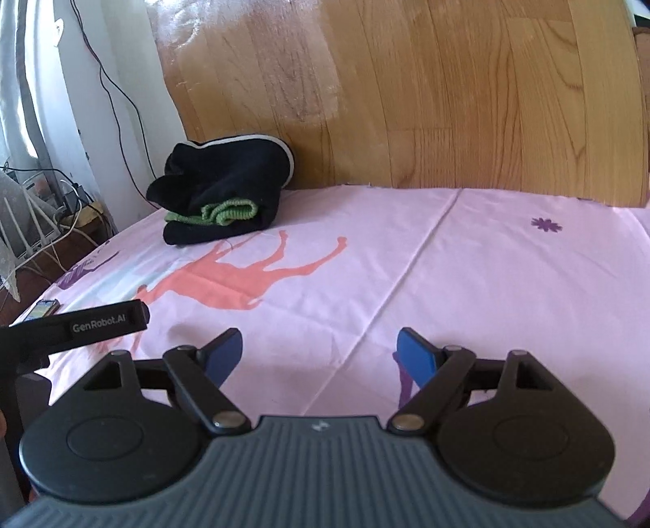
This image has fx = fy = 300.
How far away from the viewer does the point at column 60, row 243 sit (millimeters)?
The camera is 525 mm from the point at column 60, row 243.
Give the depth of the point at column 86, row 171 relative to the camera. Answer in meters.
Estimated at 0.56 m.
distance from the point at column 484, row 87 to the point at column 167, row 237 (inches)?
Best guess: 17 in.
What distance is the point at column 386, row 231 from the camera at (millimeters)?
It's roughly 284 mm from the lens.
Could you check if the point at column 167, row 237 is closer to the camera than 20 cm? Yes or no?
No
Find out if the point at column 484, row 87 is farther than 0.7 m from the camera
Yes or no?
No
